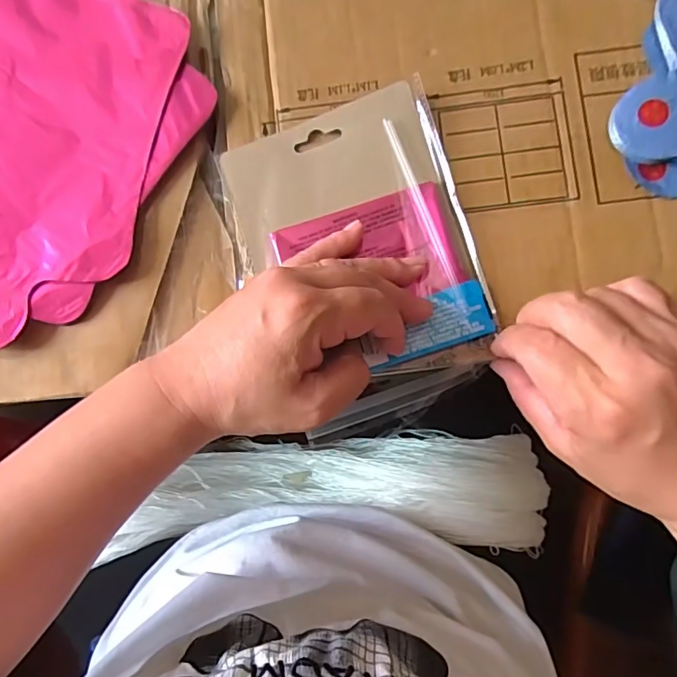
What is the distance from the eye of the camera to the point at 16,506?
199mm

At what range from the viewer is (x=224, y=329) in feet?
0.78

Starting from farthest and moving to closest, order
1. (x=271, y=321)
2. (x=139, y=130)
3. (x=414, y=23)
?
(x=414, y=23) → (x=139, y=130) → (x=271, y=321)

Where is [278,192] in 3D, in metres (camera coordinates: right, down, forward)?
(-0.038, -0.082, 0.313)

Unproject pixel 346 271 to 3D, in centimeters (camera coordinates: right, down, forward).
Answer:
(0.1, -3.0, 25.3)

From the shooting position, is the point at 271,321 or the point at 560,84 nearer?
the point at 271,321

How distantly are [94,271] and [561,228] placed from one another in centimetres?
26.3

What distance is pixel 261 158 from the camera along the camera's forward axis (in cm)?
31.8

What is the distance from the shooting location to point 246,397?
0.23m

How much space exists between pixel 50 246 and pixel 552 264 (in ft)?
0.93

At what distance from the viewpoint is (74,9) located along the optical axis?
0.33m

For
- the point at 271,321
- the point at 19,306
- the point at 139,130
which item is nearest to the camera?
the point at 271,321

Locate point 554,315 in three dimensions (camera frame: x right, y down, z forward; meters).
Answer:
(0.095, -0.007, 0.251)

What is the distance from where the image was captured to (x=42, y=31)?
1.079 feet

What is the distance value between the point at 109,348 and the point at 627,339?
0.25 meters

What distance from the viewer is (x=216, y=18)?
13.48 inches

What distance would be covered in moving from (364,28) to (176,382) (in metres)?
0.24

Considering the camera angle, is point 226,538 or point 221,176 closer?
point 221,176

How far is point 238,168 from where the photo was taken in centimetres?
31.7

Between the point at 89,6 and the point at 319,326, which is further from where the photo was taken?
the point at 89,6

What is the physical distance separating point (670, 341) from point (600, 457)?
56 mm

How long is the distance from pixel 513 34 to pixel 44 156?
0.28m

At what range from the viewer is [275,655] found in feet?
0.72
